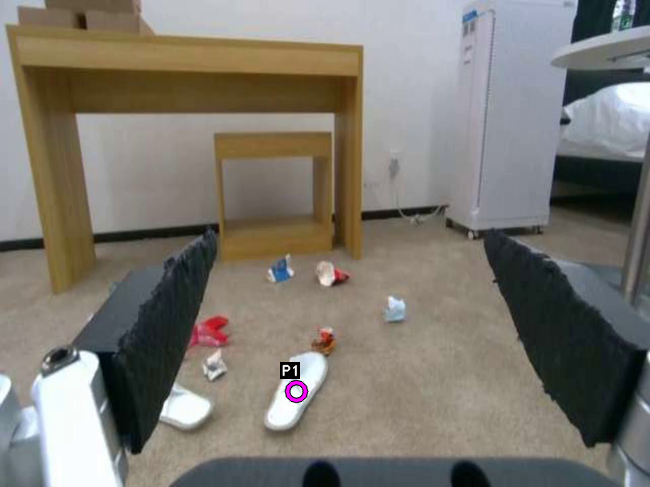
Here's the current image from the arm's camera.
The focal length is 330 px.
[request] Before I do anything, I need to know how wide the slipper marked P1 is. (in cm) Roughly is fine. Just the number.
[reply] 9
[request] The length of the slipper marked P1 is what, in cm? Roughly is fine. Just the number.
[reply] 23
